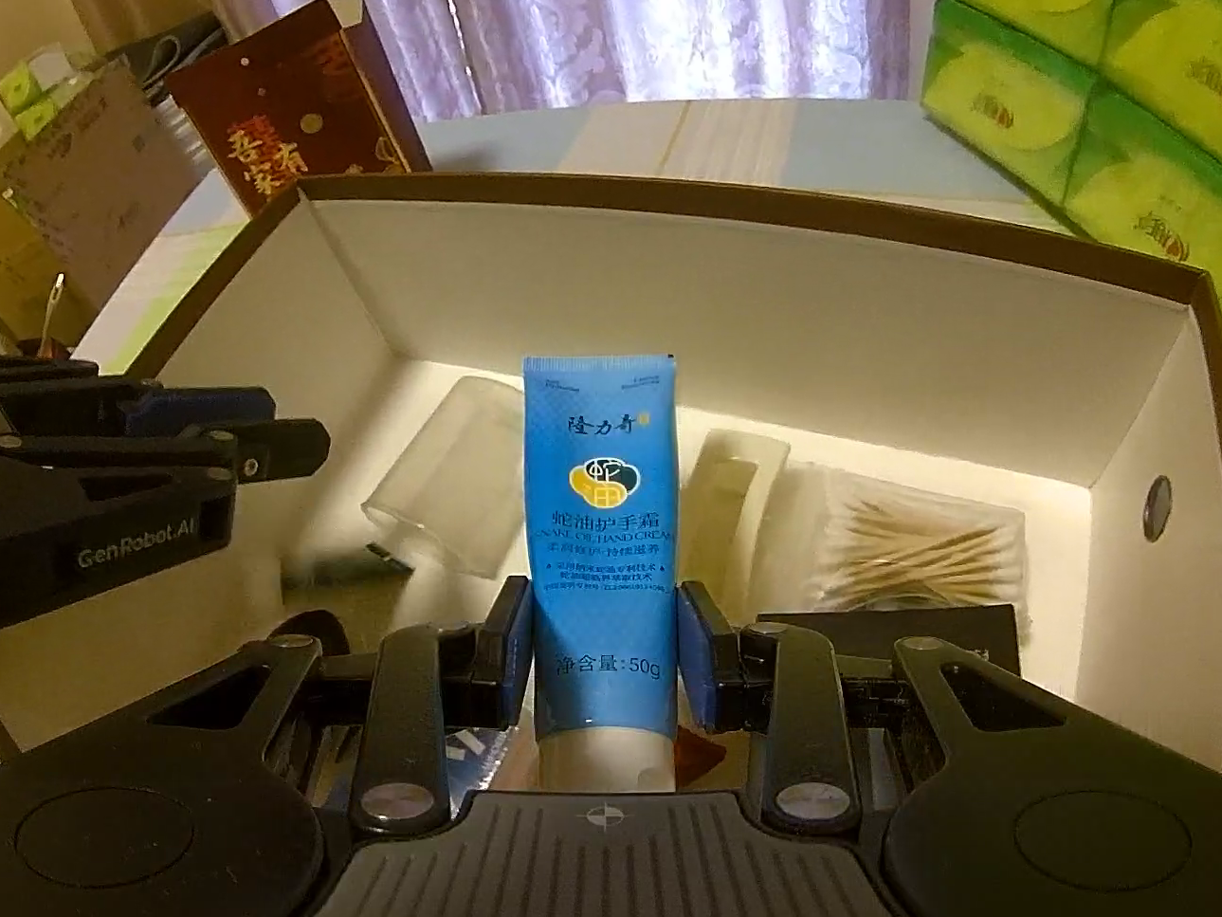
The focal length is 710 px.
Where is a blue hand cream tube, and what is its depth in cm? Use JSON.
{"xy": [603, 457], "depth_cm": 14.4}
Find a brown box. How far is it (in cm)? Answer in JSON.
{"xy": [302, 98], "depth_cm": 31.7}
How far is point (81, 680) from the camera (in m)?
0.20
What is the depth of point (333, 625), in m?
0.24
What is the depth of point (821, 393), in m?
0.26
